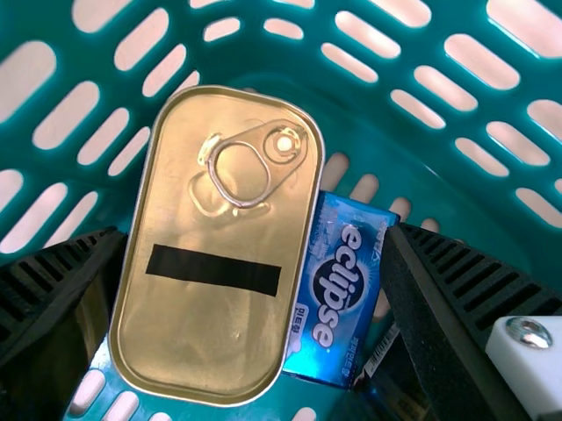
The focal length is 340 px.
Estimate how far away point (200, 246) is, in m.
0.112
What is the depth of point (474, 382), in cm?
6.0
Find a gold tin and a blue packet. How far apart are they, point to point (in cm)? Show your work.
Gold tin: pixel (210, 324), depth ≈ 11.1 cm
Blue packet: pixel (339, 289), depth ≈ 14.0 cm
Offset in the image plane ≈ 4.7 cm
Depth offset = 14.0 − 11.1 = 2.9 cm
Straight-line distance = √(offset in the image plane² + depth offset²) = √(4.7² + 2.9²) = 5.5 cm
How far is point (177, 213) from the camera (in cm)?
11.2
